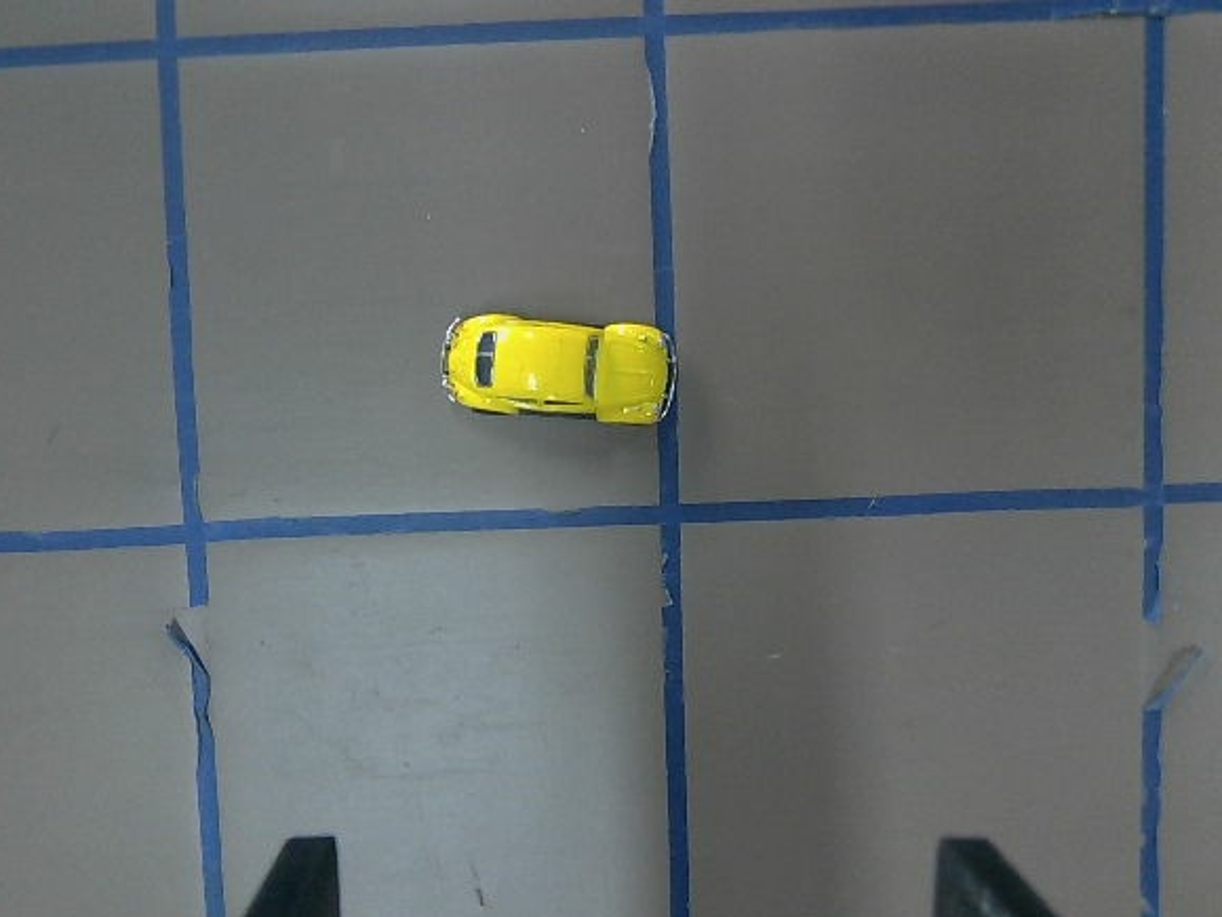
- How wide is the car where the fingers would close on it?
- 4 cm.
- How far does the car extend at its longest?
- 11 cm.
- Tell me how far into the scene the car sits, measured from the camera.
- 45 cm.
